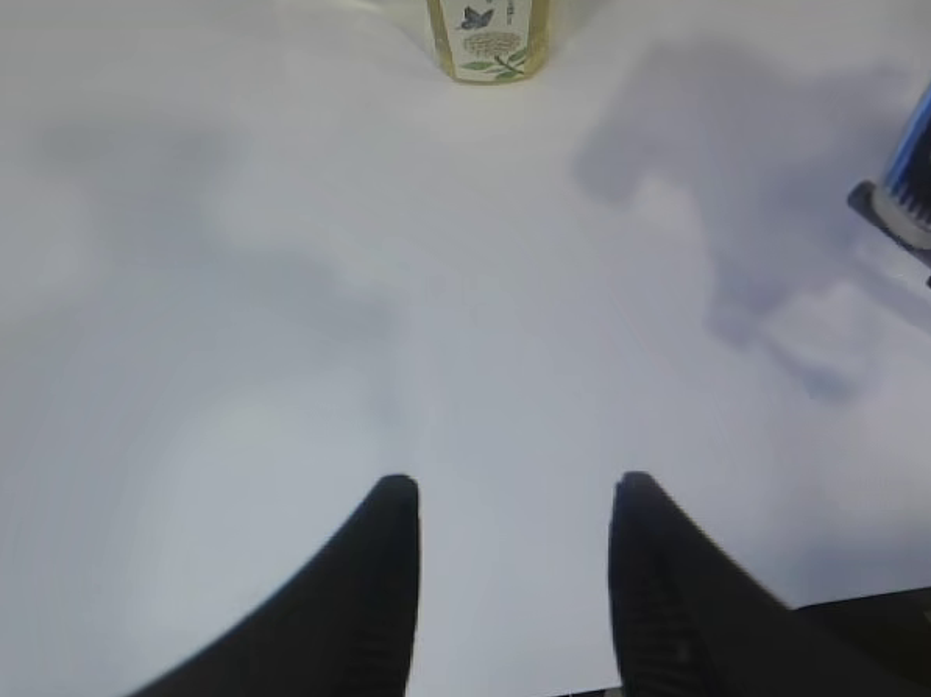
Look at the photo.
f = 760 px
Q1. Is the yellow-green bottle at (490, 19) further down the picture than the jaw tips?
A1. No.

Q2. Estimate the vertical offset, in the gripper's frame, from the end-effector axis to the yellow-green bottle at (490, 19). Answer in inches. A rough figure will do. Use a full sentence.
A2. The up/down move of the end effector in its own frame that lines it up with the yellow-green bottle at (490, 19) is 3 inches up.

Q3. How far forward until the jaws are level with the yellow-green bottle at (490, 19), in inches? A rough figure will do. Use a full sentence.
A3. Moving straight along its axis, the tool tip reaches the level of the yellow-green bottle at (490, 19) after 11 inches.

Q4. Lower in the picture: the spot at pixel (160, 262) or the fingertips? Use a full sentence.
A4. In the picture, the fingertips appear lower than the spot at pixel (160, 262).

